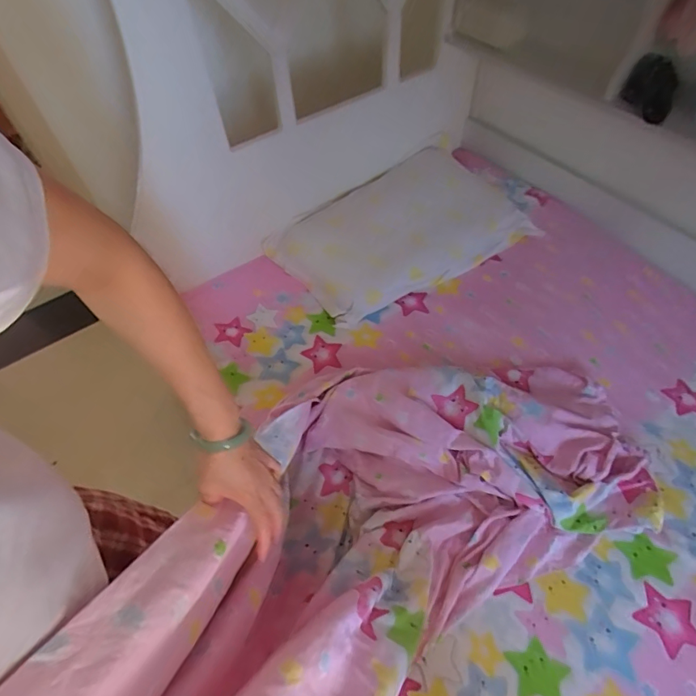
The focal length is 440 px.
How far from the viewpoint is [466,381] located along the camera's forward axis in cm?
96.4

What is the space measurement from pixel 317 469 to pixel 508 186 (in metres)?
1.039

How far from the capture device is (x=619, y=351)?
3.567 feet

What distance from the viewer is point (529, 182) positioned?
1.403 m

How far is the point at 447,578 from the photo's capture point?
2.625 ft

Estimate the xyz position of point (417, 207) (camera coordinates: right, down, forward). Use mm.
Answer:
(197, -396, 1250)

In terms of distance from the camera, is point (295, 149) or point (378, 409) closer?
point (378, 409)

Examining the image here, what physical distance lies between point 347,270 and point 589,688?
3.262 feet

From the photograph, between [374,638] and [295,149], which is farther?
[295,149]

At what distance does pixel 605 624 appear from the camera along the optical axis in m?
0.759

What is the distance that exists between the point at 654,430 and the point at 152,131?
1398 millimetres

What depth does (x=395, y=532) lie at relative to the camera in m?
0.841

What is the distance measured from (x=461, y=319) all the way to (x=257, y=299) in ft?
1.793

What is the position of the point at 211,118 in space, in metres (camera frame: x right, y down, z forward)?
(-0.311, -0.523, 1.012)

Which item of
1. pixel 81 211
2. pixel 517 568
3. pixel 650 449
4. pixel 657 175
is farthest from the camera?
pixel 657 175

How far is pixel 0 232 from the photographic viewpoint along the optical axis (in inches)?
8.58

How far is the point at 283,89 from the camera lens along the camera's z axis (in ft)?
3.335

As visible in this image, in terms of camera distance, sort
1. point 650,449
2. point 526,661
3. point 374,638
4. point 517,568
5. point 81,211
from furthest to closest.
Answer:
point 650,449 → point 517,568 → point 526,661 → point 374,638 → point 81,211

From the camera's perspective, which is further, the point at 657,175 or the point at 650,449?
the point at 657,175

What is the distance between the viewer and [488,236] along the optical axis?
1.275 m

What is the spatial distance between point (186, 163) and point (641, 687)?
4.637 feet

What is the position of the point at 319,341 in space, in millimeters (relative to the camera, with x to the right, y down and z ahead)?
(-72, -17, 1134)

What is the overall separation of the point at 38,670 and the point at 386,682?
421 millimetres
